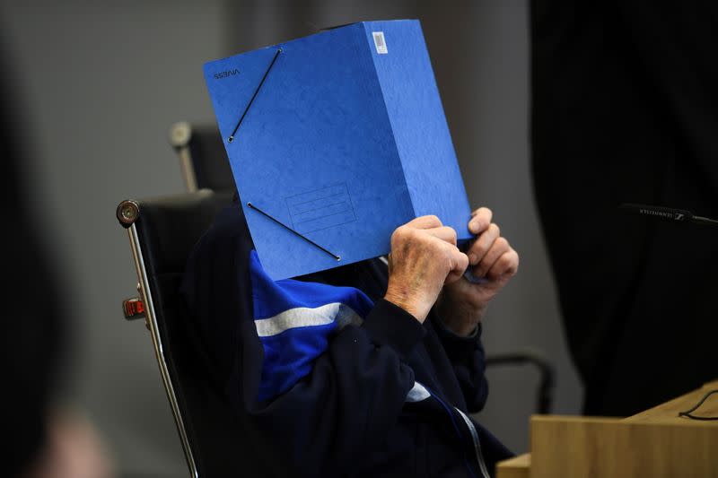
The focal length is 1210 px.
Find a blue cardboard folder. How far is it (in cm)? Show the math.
Pixel: (336, 143)
Opposite edges: (316, 34), (359, 260)
Size in the image = √((359 − 316)² + (260 − 34)²) = 230 px
Physical size ≈ 31.4 cm
Depth = focal length × physical size ÷ size in the image = 1210 × 31.4 ÷ 230 = 165.2 cm
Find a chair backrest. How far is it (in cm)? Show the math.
Pixel: (173, 332)
Opposite edges: (160, 197), (211, 477)
Size in the image = √((211 − 160)² + (477 − 197)²) = 285 px
Physical size ≈ 40.0 cm
Depth = focal length × physical size ÷ size in the image = 1210 × 40.0 ÷ 285 = 169.8 cm
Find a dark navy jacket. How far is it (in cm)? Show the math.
Pixel: (346, 384)
Opposite edges: (182, 290), (494, 462)
Size in the image = √((494 − 182)² + (462 − 290)²) = 356 px
Physical size ≈ 48.0 cm
Depth = focal length × physical size ÷ size in the image = 1210 × 48.0 ÷ 356 = 163.1 cm
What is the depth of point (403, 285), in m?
1.652
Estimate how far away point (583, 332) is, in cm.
249.6
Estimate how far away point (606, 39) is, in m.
2.418
